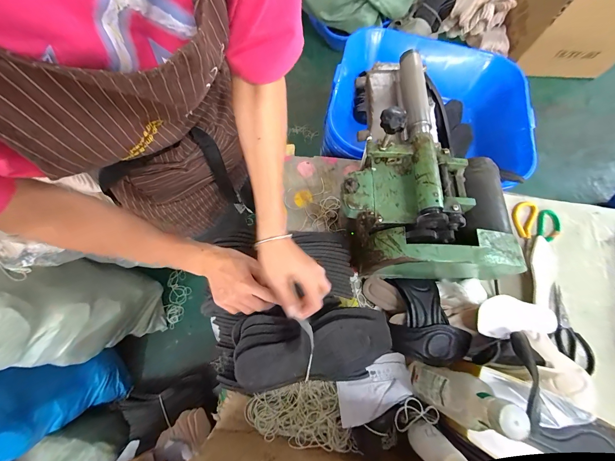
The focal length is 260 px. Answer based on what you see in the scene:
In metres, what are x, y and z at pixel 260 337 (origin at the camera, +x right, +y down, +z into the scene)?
(-0.079, 0.179, 0.442)

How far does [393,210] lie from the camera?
417 millimetres

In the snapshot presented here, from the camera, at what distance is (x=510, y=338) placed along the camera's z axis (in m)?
0.524

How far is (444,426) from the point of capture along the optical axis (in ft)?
1.553

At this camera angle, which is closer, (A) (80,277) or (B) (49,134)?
(B) (49,134)

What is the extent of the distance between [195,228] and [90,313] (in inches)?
19.16

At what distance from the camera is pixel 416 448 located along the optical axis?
1.432 ft

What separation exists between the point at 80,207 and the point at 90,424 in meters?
1.065

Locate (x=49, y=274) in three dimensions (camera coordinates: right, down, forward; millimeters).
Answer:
(-680, 117, 695)

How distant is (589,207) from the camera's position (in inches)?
27.53

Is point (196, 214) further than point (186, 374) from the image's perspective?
No

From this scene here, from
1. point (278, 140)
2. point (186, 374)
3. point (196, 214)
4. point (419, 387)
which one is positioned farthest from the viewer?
point (186, 374)

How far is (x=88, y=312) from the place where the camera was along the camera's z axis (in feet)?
2.480

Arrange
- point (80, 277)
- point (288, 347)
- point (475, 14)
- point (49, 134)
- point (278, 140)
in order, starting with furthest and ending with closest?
point (475, 14), point (80, 277), point (288, 347), point (278, 140), point (49, 134)

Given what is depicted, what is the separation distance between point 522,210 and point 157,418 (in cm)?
132.2

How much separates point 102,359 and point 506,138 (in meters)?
1.568

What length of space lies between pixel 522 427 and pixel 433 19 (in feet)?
6.719

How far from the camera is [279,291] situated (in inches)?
13.53

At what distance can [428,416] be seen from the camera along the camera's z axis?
478 mm

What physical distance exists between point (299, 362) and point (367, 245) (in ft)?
0.725

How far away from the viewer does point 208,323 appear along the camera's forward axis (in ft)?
3.918

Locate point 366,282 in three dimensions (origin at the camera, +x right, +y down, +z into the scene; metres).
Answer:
(0.130, 0.114, 0.577)

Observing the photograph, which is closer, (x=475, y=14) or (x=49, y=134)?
(x=49, y=134)
